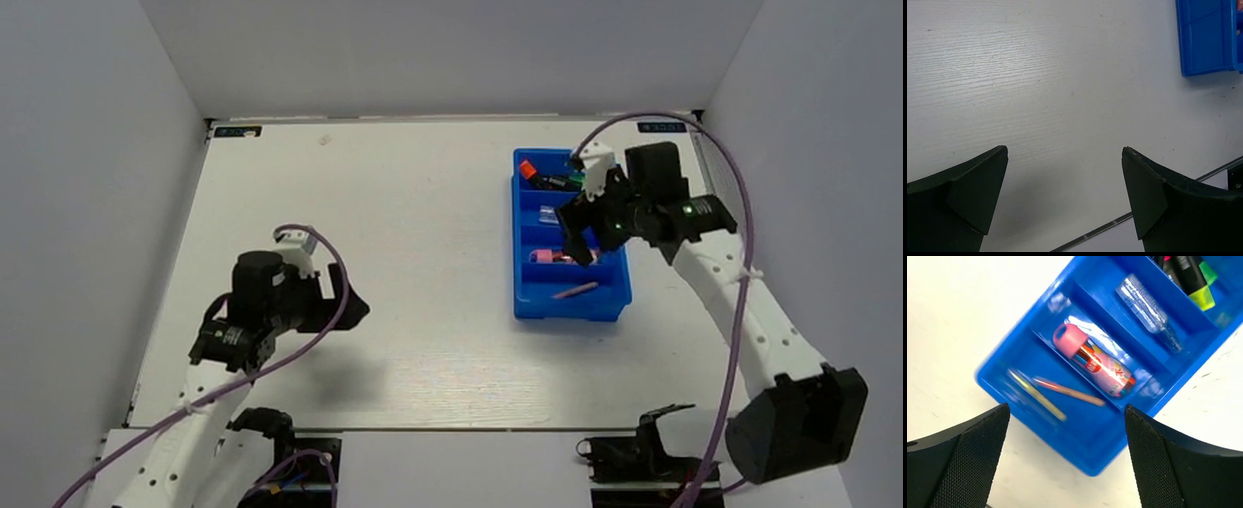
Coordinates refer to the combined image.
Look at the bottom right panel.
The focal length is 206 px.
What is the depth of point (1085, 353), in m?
0.28
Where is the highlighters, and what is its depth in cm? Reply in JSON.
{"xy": [1193, 279], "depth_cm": 28.8}
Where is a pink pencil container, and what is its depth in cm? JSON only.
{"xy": [1093, 361], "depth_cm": 28.4}
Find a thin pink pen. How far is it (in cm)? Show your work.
Location: (1070, 391)
Edges: (1033, 379), (1104, 404)
Size in pixels = √((1104 − 1033)² + (404 − 379)²) = 75 px
Real size ≈ 12.2 cm
Depth = focal length × real size ÷ size in pixels = 206 × 12.2 ÷ 75 = 33.5 cm
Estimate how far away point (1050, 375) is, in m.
0.33
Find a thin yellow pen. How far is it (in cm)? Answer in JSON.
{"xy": [1038, 395], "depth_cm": 32.5}
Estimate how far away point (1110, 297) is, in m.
0.31
